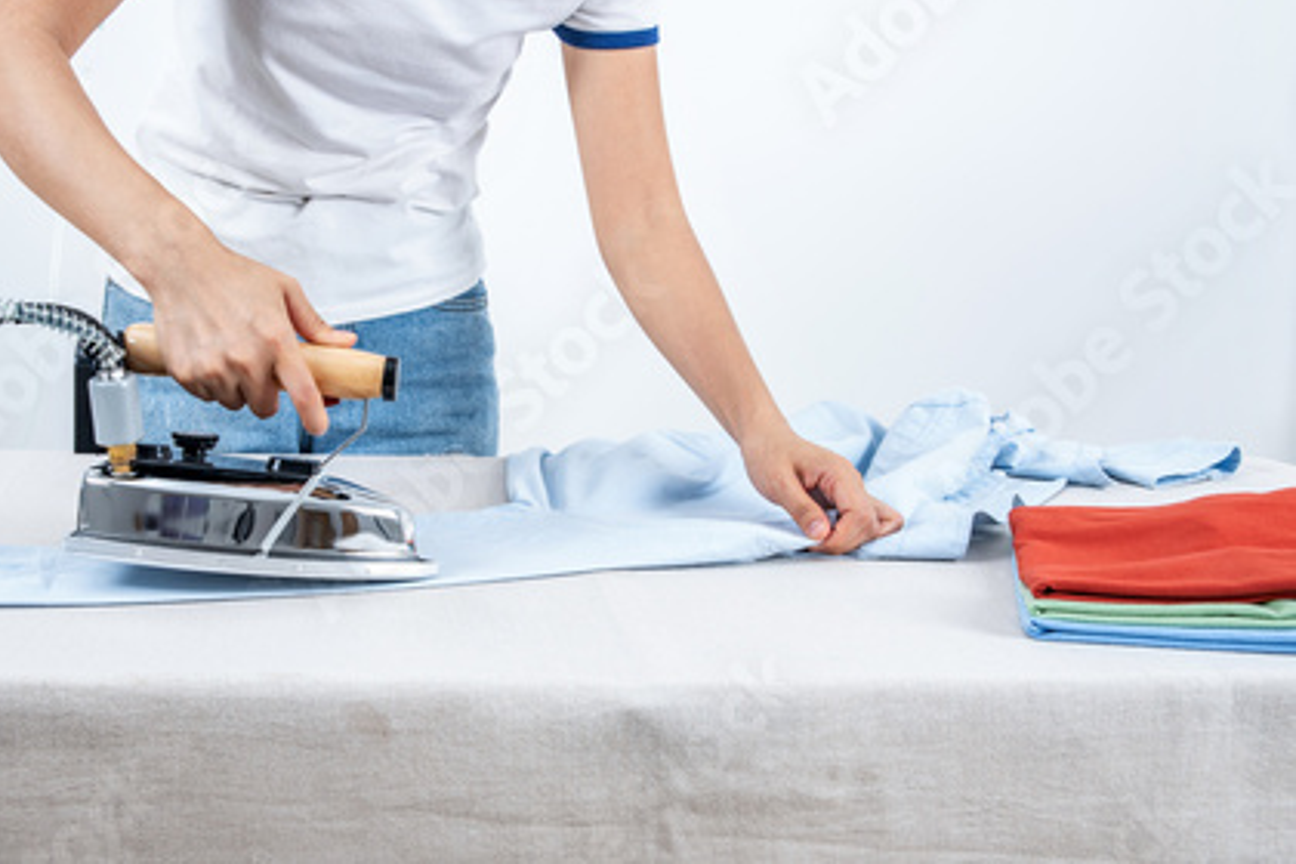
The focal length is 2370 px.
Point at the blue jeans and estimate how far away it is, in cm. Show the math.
Position in the image: (396, 424)
Edges: (140, 399), (495, 384)
Apparent span = √((495 - 140)² + (399 - 384)²) = 355 px
Real span ≈ 28.1 cm
Depth = focal length × real span / apparent span = 2370 × 28.1 / 355 = 187.6 cm
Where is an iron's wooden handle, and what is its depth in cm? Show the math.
Position in the image: (319, 359)
Edges: (124, 347), (399, 378)
Apparent span = √((399 - 124)² + (378 - 347)²) = 277 px
Real span ≈ 16.5 cm
Depth = focal length × real span / apparent span = 2370 × 16.5 / 277 = 141.2 cm
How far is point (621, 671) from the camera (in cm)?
132.3
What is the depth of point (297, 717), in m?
1.295
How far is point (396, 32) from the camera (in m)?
1.729
